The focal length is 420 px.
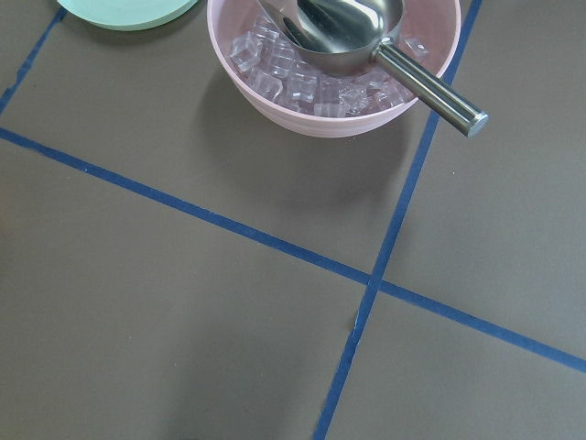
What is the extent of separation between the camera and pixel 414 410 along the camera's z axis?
0.345 metres

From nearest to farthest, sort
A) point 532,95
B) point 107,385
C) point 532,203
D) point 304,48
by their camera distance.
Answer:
point 304,48, point 107,385, point 532,203, point 532,95

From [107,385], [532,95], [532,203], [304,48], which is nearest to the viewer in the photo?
[304,48]

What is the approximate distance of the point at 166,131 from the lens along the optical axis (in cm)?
40.9

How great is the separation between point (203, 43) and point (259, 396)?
0.343m

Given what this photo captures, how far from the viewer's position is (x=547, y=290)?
0.369 meters

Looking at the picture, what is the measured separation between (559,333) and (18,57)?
576mm

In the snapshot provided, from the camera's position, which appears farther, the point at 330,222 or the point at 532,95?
the point at 532,95

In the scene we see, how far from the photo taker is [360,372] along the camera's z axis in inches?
13.88

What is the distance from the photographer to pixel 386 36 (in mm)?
317

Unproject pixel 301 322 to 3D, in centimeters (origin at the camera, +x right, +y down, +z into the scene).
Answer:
(0.6, 8.9, 36.3)

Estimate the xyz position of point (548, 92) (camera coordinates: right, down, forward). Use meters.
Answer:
(0.252, -0.125, 0.418)

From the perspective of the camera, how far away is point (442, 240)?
381 millimetres

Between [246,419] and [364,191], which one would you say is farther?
[364,191]

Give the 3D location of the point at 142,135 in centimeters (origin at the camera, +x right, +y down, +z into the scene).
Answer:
(-14.6, -8.0, 40.8)

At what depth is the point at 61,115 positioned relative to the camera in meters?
0.413

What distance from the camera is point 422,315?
14.33 inches

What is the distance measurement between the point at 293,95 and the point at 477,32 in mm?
221

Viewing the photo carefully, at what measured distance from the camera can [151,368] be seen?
354 millimetres

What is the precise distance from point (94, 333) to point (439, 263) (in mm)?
305

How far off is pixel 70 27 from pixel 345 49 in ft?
1.004

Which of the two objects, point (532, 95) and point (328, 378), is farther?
point (532, 95)

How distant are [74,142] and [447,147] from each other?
357 mm
